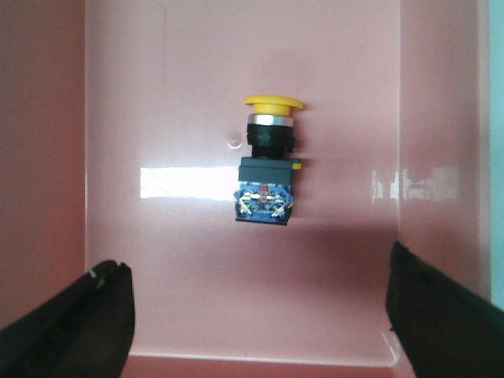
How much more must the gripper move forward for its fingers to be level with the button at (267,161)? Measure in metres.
0.130 m
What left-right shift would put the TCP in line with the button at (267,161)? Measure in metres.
right by 0.007 m
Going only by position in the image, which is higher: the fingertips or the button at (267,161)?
the button at (267,161)
